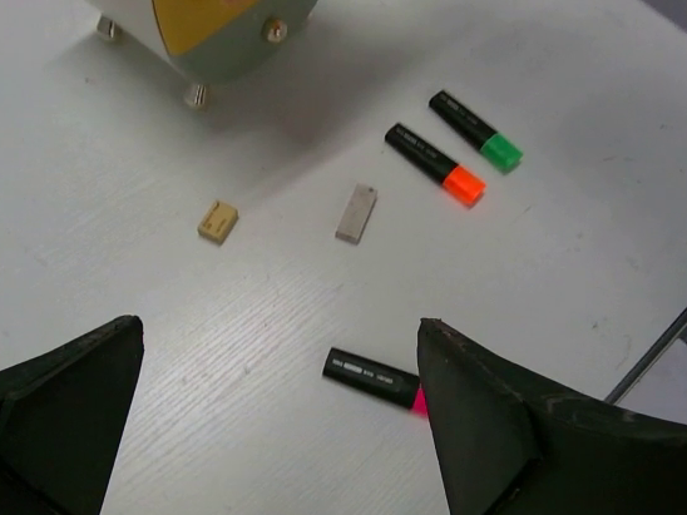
The fingertips would draw level with the pink highlighter after a forward move of 89 mm.
Relative to my fingers, the pink highlighter is on my right.
